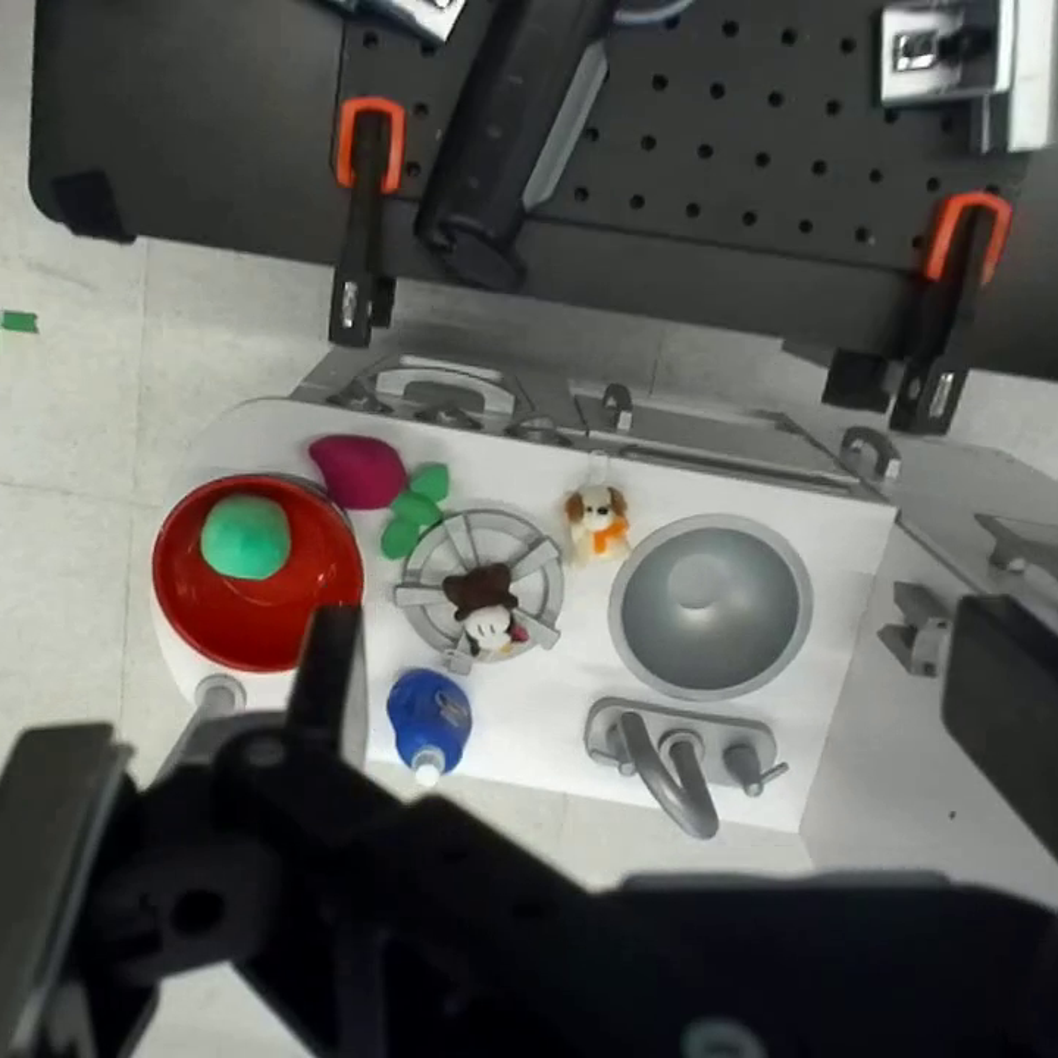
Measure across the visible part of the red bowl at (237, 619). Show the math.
True size: about 15.9 cm
Opposite edges: (181, 637), (323, 498)
Apparent size = sqrt((323 - 181)^2 + (637 - 498)^2) = 199 px
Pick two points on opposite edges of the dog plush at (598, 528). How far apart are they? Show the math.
True size: about 5.8 cm
Opposite edges: (591, 487), (604, 559)
Apparent size = sqrt((604 - 591)^2 + (559 - 487)^2) = 73 px
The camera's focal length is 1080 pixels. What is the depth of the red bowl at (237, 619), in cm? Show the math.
Distance = focal length * true size / apparent size = 1080 * 15.9 / 199 = 86.3 cm
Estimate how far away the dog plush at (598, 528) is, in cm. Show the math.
Distance = focal length * true size / apparent size = 1080 * 5.8 / 73 = 85.8 cm
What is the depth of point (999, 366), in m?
0.508
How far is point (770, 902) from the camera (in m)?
0.096
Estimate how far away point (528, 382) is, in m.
1.064
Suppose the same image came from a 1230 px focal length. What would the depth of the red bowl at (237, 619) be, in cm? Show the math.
Distance = focal length * true size / apparent size = 1230 * 15.9 / 199 = 98.3 cm
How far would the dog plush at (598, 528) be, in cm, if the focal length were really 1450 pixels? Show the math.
Distance = focal length * true size / apparent size = 1450 * 5.8 / 73 = 115.2 cm
